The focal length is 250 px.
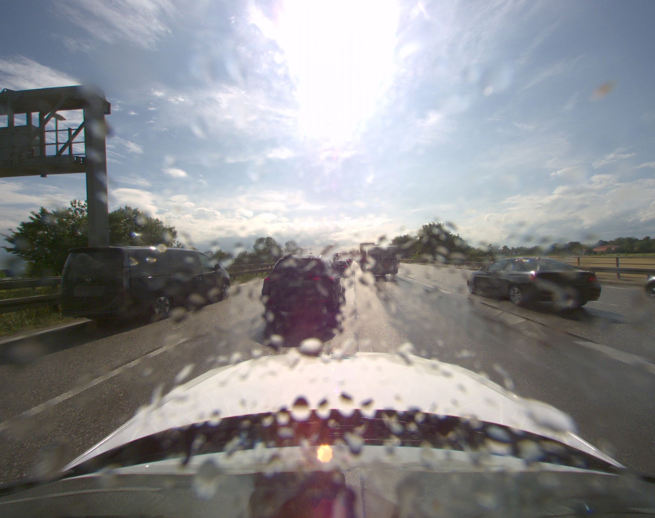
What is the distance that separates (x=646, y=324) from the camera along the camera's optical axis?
512cm

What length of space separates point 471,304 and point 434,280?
27.3ft

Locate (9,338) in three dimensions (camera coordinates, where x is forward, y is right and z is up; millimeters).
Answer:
(5421, -6601, -1628)

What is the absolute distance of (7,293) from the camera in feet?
24.4

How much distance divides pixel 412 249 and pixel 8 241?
7612 cm

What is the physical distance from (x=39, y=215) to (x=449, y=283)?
41.6m

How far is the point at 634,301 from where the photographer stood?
741cm

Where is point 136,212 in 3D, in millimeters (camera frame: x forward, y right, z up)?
(37136, -27521, 6690)

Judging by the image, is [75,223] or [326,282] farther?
[75,223]

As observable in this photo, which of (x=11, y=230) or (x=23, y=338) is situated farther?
(x=11, y=230)

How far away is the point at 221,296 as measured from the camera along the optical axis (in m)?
9.81

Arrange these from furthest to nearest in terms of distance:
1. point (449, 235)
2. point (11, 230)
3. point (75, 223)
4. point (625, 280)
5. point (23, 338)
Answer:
point (449, 235), point (75, 223), point (11, 230), point (625, 280), point (23, 338)

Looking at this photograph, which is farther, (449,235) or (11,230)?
(449,235)

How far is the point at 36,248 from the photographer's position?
29.6 metres

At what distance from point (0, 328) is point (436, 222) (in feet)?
201

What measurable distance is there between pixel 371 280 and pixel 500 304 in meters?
10.8

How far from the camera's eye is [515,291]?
7309 mm

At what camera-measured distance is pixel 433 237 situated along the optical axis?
5335 centimetres

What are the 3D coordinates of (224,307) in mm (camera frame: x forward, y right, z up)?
(8428, -3387, -1565)

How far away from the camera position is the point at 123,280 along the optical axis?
580 centimetres

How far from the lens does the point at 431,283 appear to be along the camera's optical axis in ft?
45.5

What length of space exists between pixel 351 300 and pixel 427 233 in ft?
167

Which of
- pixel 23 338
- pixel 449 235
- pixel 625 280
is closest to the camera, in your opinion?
pixel 23 338
